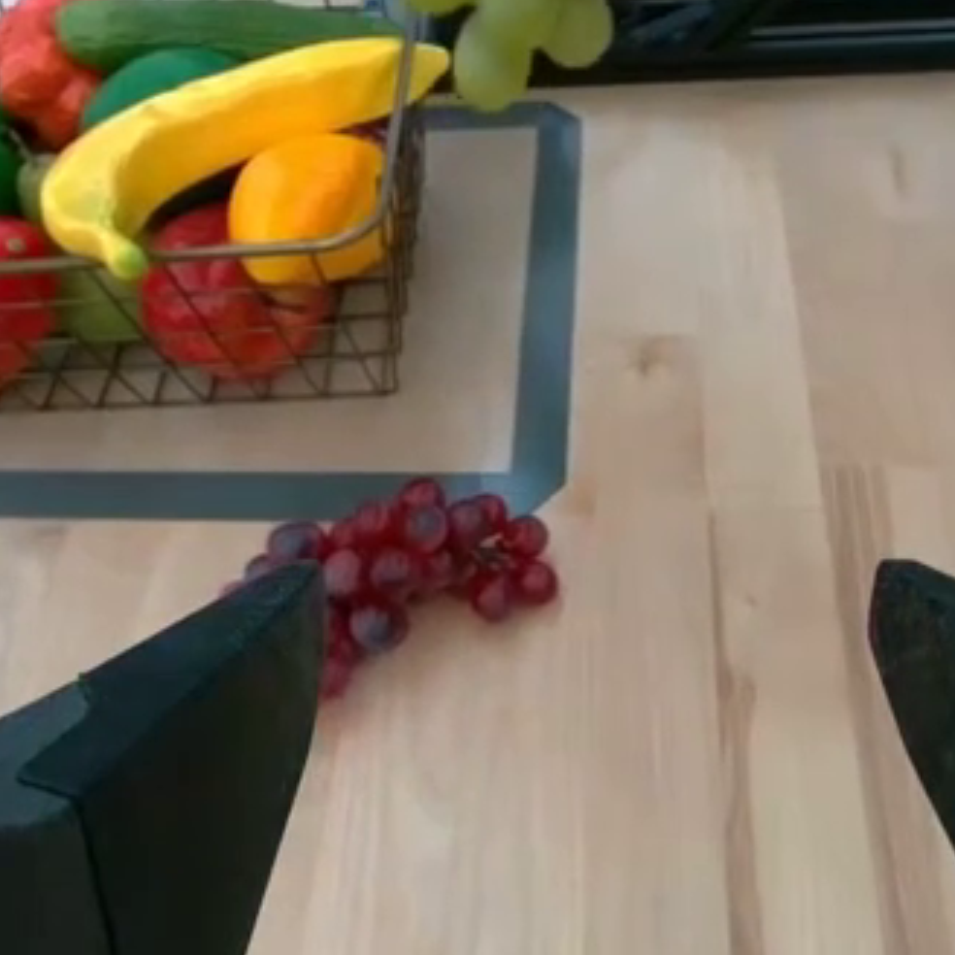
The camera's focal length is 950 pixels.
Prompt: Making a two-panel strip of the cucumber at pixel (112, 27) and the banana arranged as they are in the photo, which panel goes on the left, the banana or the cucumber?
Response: the cucumber

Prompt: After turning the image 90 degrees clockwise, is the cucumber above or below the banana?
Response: above

